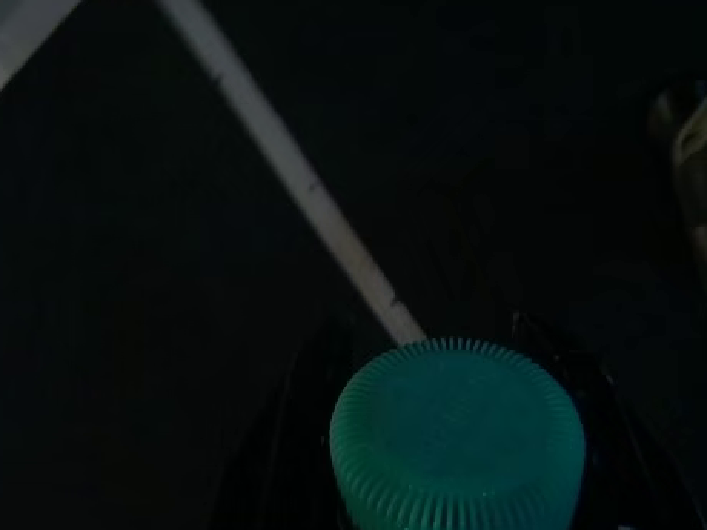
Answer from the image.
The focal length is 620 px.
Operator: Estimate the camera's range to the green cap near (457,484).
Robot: 2.5 inches.
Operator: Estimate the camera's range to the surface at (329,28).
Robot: 15.0 inches.
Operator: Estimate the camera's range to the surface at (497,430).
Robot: 2.6 inches.
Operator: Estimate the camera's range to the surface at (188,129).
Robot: 16.6 inches.
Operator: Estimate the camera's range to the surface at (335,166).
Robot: 15.7 inches.
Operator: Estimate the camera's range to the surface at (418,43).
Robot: 14.5 inches.
